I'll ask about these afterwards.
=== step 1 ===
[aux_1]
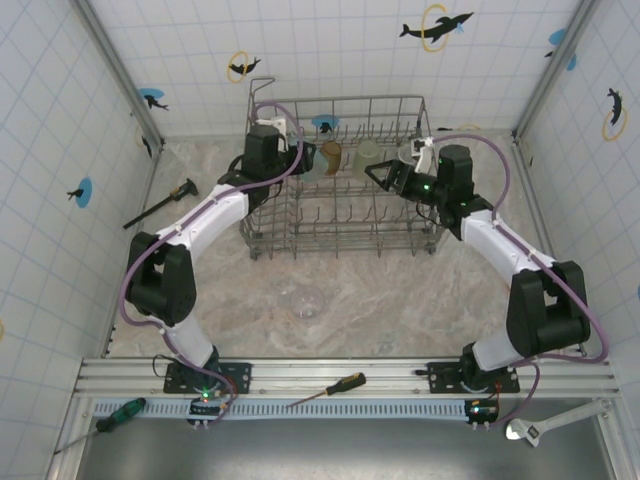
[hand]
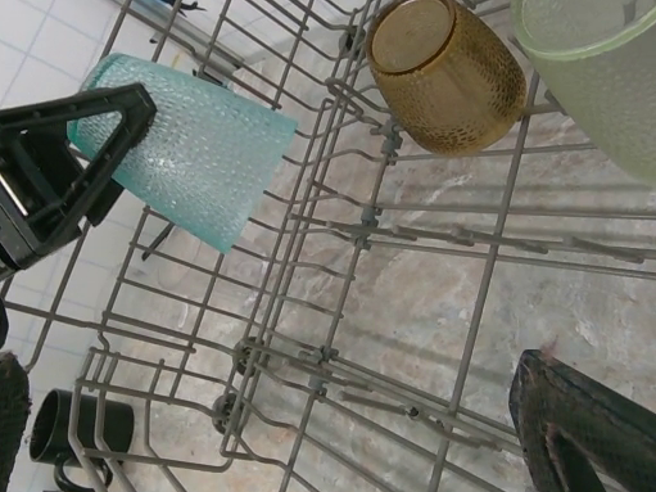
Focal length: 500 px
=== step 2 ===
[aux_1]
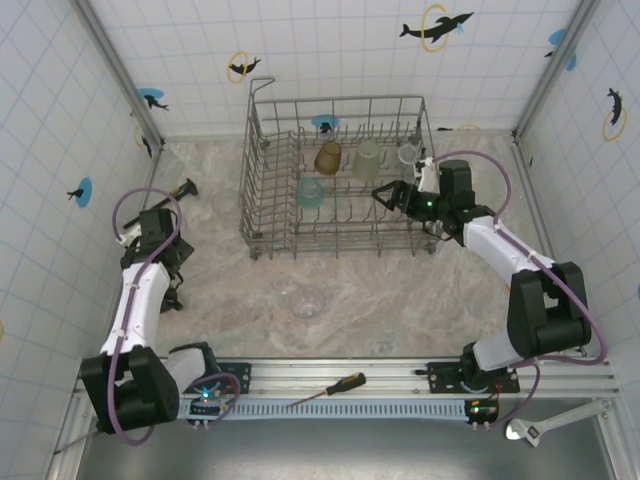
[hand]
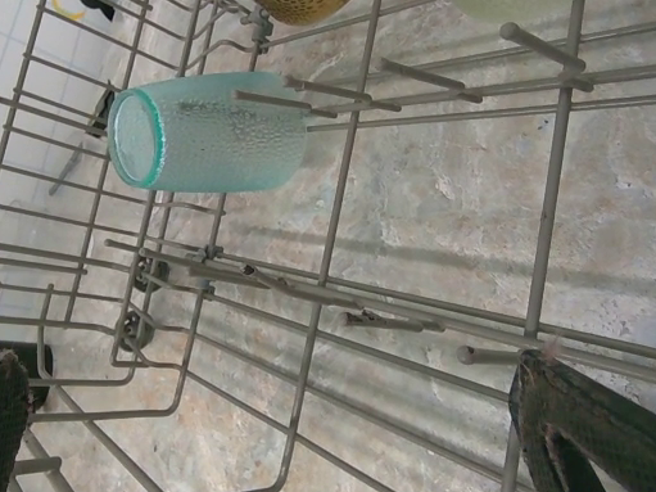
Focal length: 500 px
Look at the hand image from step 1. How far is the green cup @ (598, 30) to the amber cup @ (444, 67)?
About 0.09 meters, straight-line.
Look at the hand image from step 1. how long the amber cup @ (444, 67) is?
Looks like 0.10 meters.
